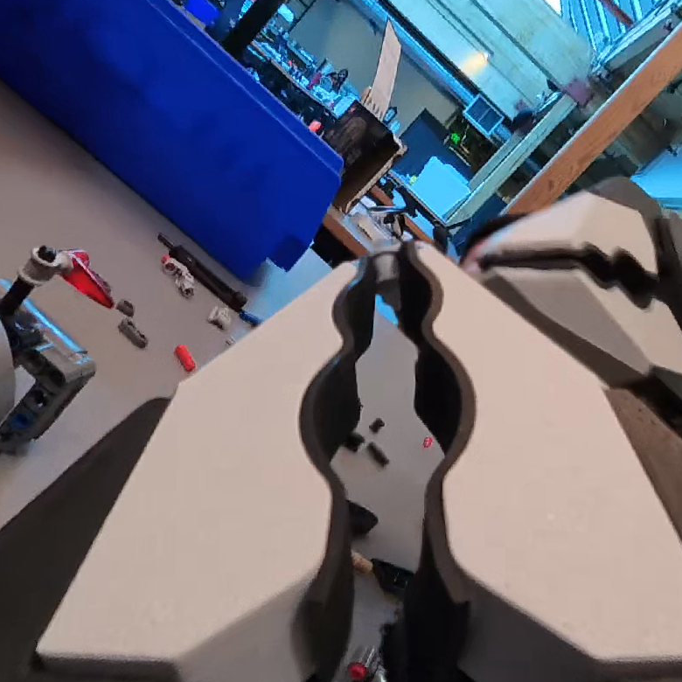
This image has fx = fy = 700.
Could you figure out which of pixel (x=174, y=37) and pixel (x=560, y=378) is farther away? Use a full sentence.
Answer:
Of pixel (x=174, y=37) and pixel (x=560, y=378), the one with the larger depth is pixel (x=174, y=37).
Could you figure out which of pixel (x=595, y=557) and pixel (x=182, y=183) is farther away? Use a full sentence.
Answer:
Of pixel (x=595, y=557) and pixel (x=182, y=183), the one with the larger depth is pixel (x=182, y=183).
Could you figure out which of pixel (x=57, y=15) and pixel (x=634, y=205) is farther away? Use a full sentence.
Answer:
Of pixel (x=57, y=15) and pixel (x=634, y=205), the one with the larger depth is pixel (x=57, y=15).
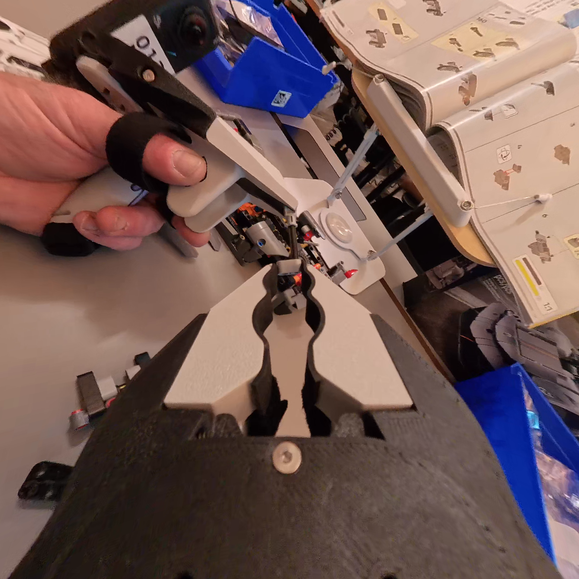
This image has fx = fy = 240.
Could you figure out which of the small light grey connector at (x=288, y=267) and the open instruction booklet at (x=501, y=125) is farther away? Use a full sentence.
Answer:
Of the small light grey connector at (x=288, y=267) and the open instruction booklet at (x=501, y=125), the one with the larger depth is the open instruction booklet.
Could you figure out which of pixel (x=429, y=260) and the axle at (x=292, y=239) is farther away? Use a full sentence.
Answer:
Of pixel (x=429, y=260) and the axle at (x=292, y=239), the one with the larger depth is pixel (x=429, y=260).
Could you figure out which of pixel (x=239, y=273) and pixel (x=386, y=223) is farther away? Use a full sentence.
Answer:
Of pixel (x=239, y=273) and pixel (x=386, y=223), the one with the larger depth is pixel (x=386, y=223).
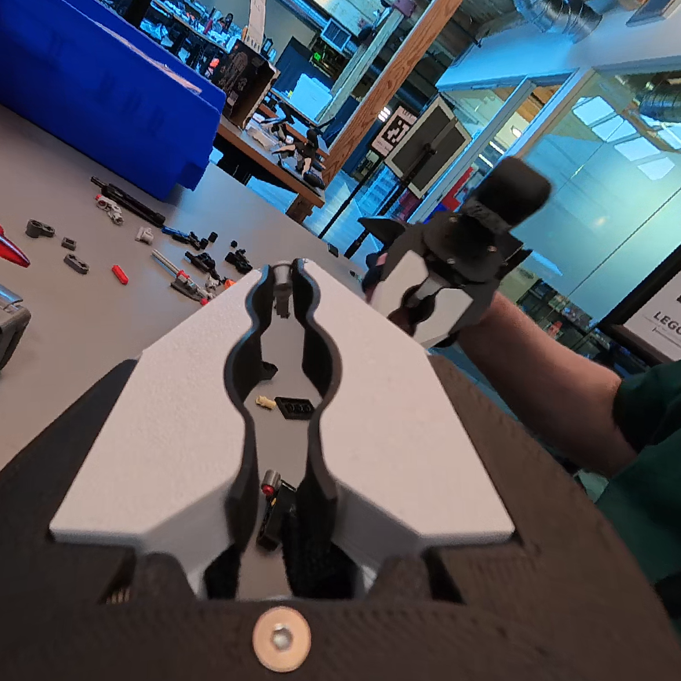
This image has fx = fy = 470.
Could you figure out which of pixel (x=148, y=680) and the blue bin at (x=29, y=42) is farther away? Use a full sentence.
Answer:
Of pixel (x=148, y=680) and the blue bin at (x=29, y=42), the one with the larger depth is the blue bin at (x=29, y=42).
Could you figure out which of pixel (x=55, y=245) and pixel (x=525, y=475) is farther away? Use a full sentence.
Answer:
Of pixel (x=55, y=245) and pixel (x=525, y=475), the one with the larger depth is pixel (x=55, y=245).
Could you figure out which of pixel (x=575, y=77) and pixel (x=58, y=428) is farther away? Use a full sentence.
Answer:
Of pixel (x=575, y=77) and pixel (x=58, y=428), the one with the larger depth is pixel (x=575, y=77).
